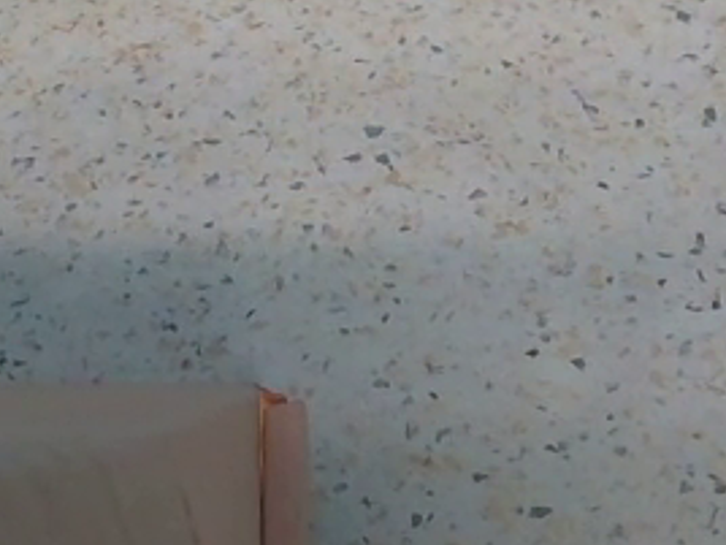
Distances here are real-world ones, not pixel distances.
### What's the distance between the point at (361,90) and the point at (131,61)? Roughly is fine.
6 cm

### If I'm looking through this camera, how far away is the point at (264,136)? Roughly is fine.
25 cm

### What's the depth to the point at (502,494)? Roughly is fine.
19 cm

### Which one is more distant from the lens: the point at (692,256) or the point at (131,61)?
the point at (131,61)

